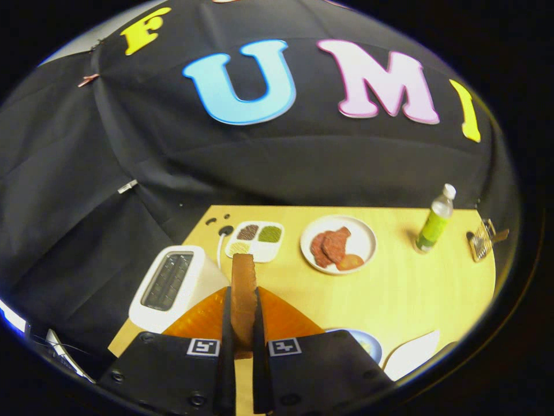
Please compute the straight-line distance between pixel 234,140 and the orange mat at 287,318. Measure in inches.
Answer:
Roughly 23.6 in.
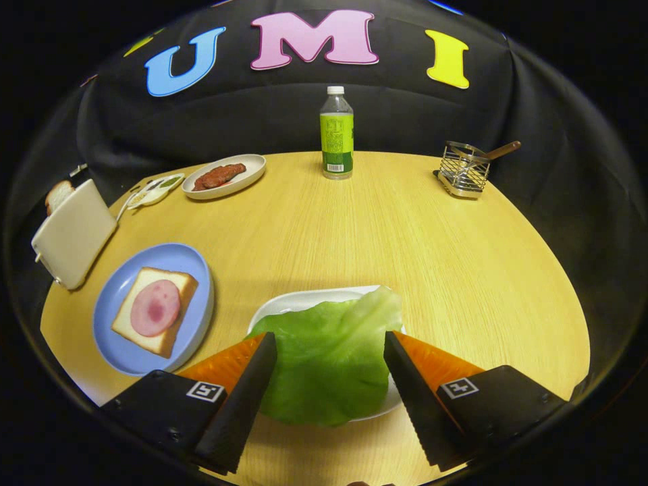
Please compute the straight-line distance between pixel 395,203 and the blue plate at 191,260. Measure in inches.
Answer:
Roughly 12.8 in.
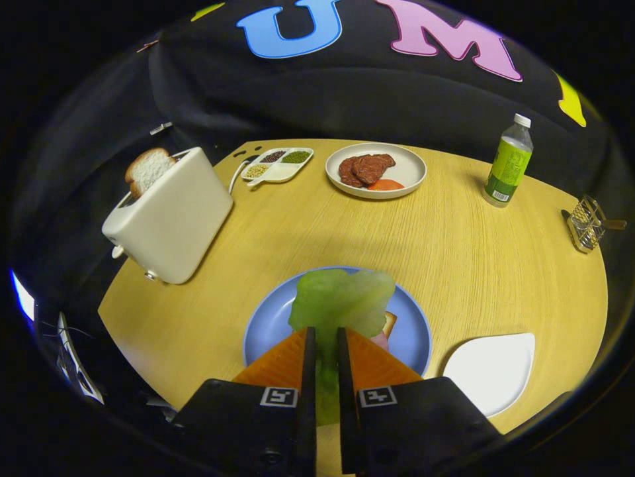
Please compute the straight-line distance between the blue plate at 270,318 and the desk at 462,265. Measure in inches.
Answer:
Roughly 10.6 in.
